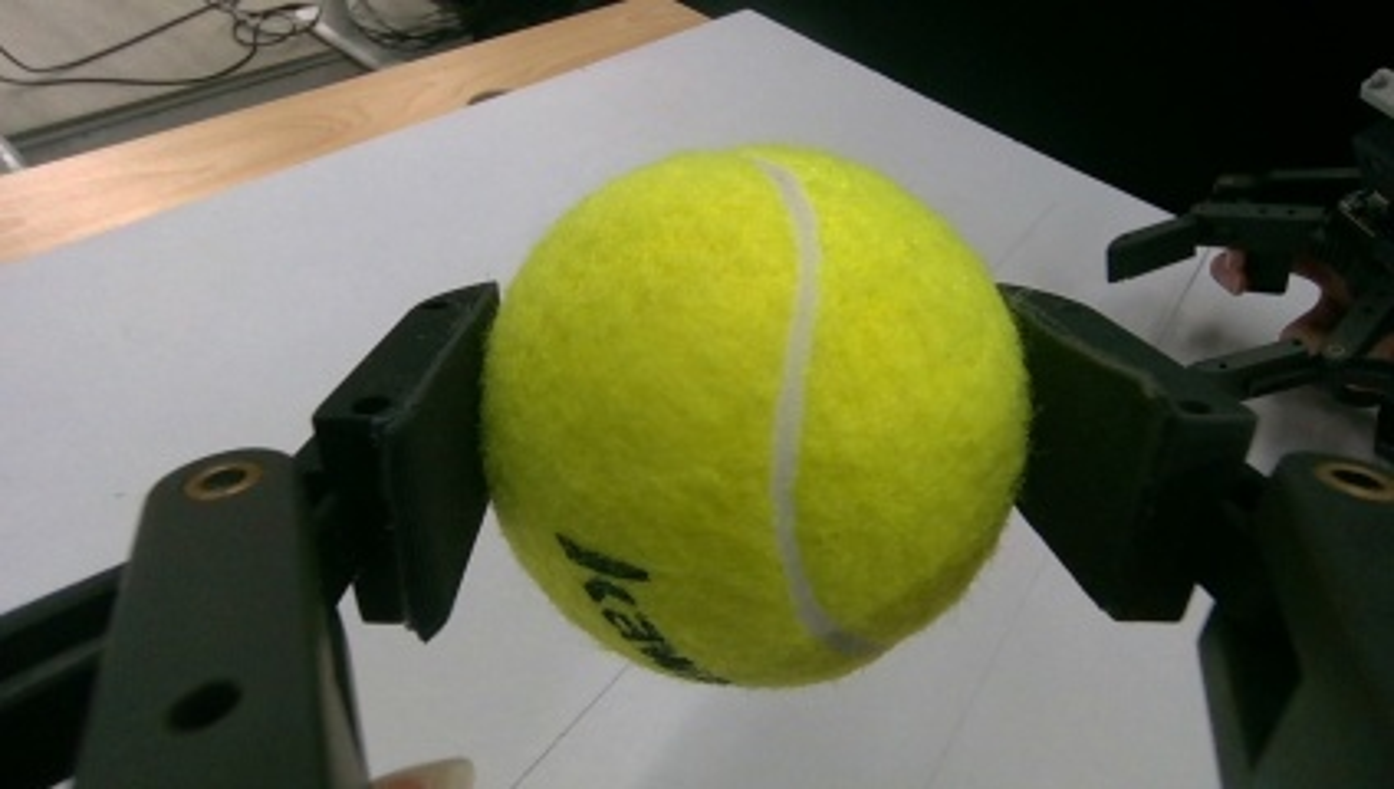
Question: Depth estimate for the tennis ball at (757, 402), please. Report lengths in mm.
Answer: roughly 58 mm

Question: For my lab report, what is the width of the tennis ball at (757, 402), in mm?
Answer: roughly 55 mm

